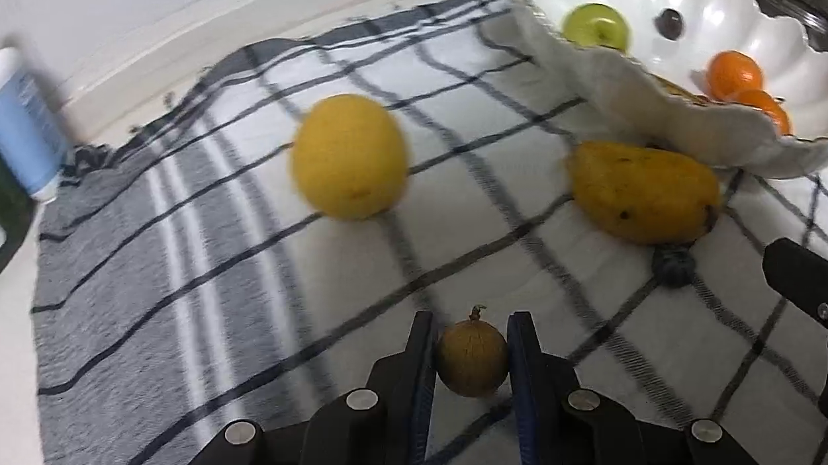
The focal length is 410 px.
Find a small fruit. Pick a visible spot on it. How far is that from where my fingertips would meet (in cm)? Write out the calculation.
Where the fingertips would meet: at (471, 326), depth ≈ 13.1 cm
Small fruit: at (472, 359), depth ≈ 10.5 cm
Forward = object depth - fingertip depth = 10.5 - 13.1 = -2.6 cm
Right of the fingertips ≈ 0.1 cm
Down from the fingertips ≈ 0.3 cm
Straight-line distance = √(forward² + right² + down²) = √((-2.6)² + 0.1² + 0.3²) = 2.6 cm
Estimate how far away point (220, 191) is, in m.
0.202
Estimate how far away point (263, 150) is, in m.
0.223
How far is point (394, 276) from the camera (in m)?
0.169
